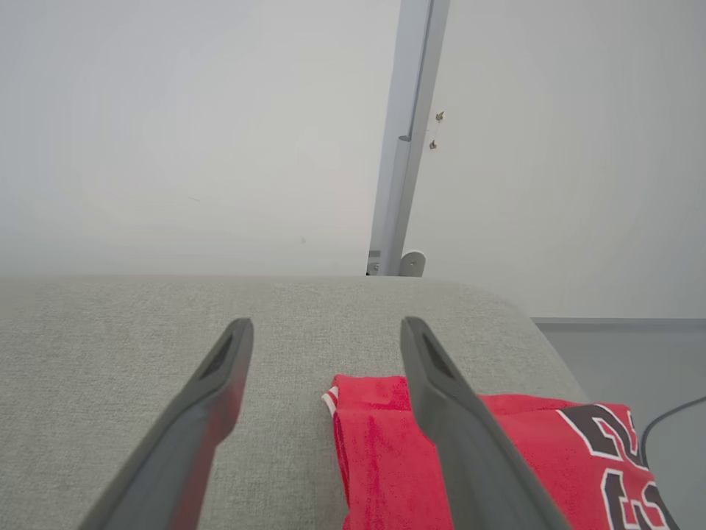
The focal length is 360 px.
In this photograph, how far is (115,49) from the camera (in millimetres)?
370

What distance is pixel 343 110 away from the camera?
472mm

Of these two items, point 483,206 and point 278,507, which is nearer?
point 278,507

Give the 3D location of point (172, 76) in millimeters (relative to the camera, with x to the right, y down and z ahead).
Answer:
(-210, -219, 400)

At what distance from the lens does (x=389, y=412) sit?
0.782ft

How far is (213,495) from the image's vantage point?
8.39 inches

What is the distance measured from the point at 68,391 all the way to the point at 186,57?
0.362 m

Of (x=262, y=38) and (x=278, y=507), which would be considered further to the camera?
(x=262, y=38)

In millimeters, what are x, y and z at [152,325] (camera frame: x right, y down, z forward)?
(-182, 56, 314)

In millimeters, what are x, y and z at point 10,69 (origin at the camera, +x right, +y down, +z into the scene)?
(-381, -219, 356)

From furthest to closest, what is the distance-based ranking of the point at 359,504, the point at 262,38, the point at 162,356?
the point at 262,38 → the point at 162,356 → the point at 359,504

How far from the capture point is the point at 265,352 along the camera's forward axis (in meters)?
0.309

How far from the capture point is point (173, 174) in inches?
18.57

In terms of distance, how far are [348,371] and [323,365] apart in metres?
0.022

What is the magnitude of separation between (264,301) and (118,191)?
28.9 cm

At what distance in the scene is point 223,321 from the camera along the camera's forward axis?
0.332 metres

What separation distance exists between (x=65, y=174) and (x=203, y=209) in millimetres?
181

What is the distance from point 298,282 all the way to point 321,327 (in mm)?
74

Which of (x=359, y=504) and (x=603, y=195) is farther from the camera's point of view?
(x=603, y=195)

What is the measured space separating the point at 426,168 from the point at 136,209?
0.442 m

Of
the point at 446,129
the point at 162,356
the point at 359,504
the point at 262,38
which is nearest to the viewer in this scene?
the point at 359,504

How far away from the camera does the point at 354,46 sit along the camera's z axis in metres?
0.428

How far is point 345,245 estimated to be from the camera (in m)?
0.600
